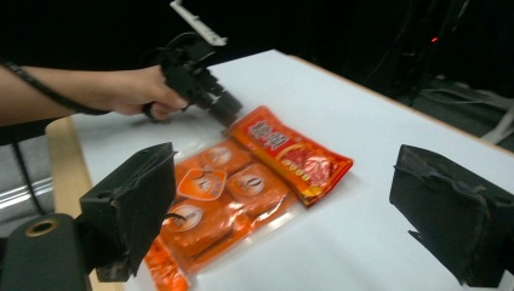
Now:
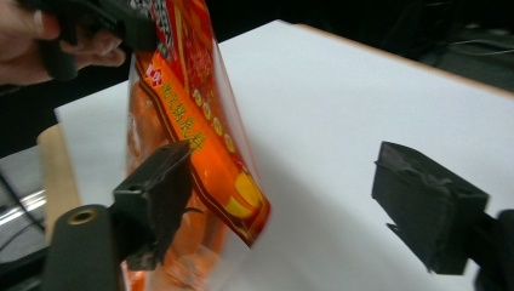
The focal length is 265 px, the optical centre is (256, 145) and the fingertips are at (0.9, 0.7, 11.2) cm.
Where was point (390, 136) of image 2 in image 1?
[378, 157]
